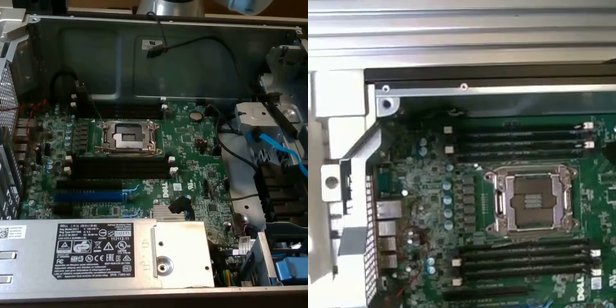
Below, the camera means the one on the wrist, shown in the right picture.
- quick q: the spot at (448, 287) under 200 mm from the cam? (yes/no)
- no
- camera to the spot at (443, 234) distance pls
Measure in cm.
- 38.1 cm
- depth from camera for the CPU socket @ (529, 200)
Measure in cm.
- 38.7 cm
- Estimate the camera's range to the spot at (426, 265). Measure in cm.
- 37.7 cm
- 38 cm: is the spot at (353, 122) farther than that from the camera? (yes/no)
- no
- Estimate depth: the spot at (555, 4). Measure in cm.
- 42.6 cm
